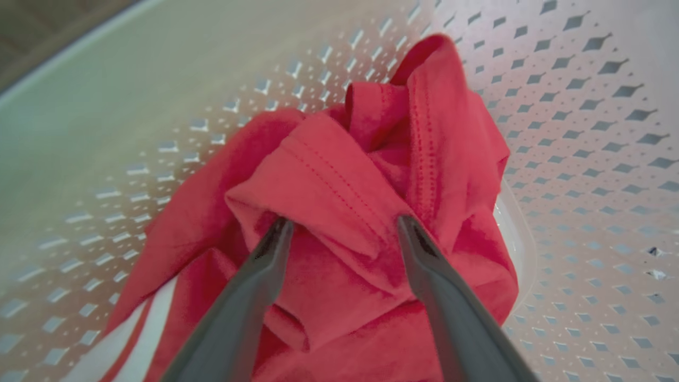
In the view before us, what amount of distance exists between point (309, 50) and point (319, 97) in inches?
1.14

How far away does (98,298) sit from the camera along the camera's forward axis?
0.393 ft

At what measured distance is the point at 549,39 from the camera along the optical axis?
10.9cm

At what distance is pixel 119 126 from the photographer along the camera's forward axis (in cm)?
7.8

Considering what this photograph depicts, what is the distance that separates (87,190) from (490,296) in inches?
7.34

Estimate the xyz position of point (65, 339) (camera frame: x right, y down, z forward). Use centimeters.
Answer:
(-11.7, 5.9, 10.4)

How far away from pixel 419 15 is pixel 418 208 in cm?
8.4

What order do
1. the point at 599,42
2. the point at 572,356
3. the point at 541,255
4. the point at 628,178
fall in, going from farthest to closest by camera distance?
the point at 541,255 → the point at 572,356 → the point at 628,178 → the point at 599,42

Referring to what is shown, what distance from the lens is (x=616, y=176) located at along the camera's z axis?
0.12 m

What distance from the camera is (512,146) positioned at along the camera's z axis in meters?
0.16

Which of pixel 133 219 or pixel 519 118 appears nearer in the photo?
pixel 133 219

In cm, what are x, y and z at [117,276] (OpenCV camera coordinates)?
(-11.0, 3.7, 12.5)

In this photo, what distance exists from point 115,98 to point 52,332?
4.03 inches

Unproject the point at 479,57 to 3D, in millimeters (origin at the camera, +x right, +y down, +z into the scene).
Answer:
(74, -76, 134)

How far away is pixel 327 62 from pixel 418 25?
0.05 meters

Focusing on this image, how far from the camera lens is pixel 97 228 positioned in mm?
103

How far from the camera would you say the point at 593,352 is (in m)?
0.14

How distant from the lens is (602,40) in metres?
0.10

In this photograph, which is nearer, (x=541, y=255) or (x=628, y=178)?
(x=628, y=178)

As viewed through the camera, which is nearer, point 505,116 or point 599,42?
point 599,42

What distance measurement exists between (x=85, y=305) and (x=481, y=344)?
0.524 ft

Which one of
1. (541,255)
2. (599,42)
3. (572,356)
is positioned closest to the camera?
(599,42)

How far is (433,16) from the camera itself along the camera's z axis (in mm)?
112
